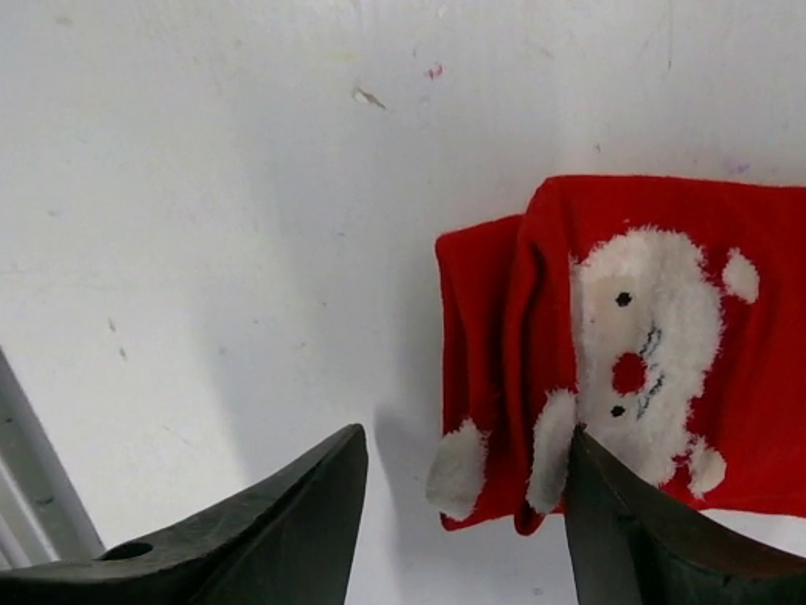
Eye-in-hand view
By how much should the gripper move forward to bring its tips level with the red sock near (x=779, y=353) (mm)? ~7 mm.
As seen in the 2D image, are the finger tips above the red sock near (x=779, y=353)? No.
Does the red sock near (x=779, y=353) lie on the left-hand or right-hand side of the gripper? Right.
